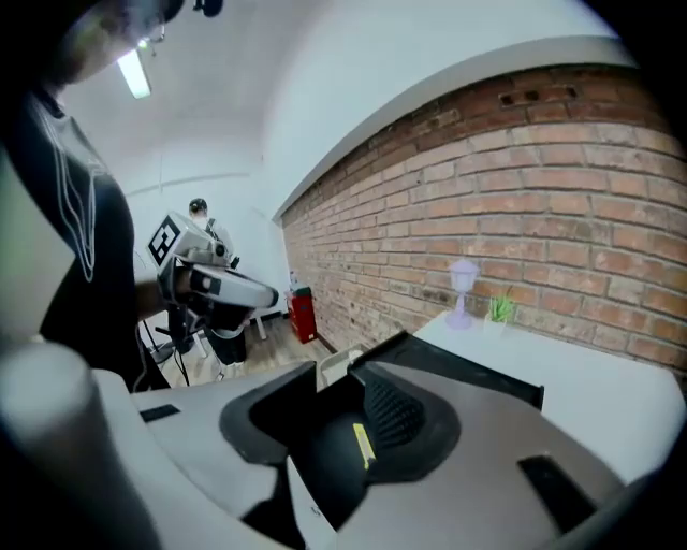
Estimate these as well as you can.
What is the distance between the camera and the spot at pixel (x=441, y=182)?
(a) 7.8 in
(b) 34.9 in
(c) 16.5 in
(d) 74.0 in
(c) 16.5 in
i need the depth for the spot at pixel (x=338, y=371)
(a) 115.4 in
(b) 61.8 in
(c) 215.8 in
(d) 33.0 in
(d) 33.0 in
Determine whether the spot at pixel (x=264, y=205) is located at a distance greater than 200 in from the camera.
(a) Yes
(b) No
(b) No
